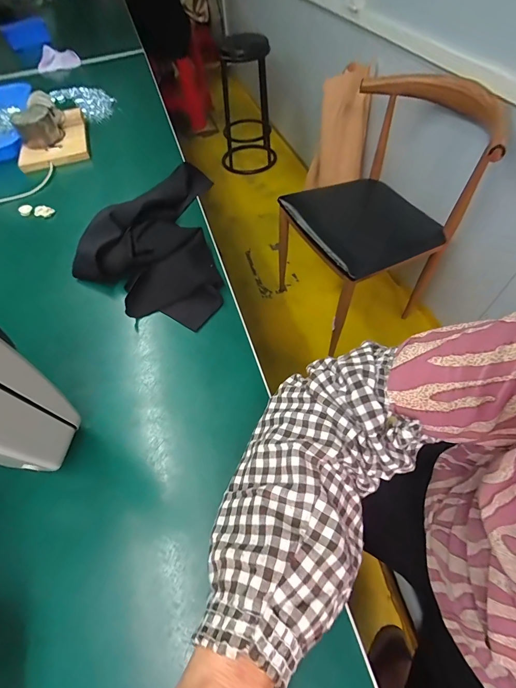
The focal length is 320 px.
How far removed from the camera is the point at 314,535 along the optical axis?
0.708 ft

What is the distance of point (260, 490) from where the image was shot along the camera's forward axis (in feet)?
0.769

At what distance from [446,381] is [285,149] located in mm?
2681

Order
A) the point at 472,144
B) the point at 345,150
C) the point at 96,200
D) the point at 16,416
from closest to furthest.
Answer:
the point at 16,416 → the point at 96,200 → the point at 472,144 → the point at 345,150

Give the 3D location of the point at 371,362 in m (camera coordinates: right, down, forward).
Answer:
(0.095, 0.016, 0.267)

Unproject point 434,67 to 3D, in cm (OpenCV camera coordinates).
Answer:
(61.9, -97.0, 115.1)

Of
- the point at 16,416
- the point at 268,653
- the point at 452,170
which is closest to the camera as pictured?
the point at 268,653

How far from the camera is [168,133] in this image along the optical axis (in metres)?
0.722

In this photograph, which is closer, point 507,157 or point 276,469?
point 276,469

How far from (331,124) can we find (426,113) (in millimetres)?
396

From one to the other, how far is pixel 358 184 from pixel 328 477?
124.4 cm

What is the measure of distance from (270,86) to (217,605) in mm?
2693

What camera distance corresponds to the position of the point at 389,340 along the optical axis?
1.480m

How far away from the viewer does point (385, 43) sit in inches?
49.81

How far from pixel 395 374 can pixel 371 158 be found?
4.913 ft

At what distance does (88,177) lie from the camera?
2.205 ft

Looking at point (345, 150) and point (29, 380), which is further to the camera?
point (345, 150)

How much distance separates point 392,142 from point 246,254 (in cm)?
83.4

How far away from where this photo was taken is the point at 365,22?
1321 millimetres

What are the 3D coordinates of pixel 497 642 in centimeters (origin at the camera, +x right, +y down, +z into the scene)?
(21.1, 26.4, 27.7)

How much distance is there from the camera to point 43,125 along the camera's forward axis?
2.147ft

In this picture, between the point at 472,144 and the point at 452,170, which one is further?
the point at 452,170

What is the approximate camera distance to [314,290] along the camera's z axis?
1589 millimetres
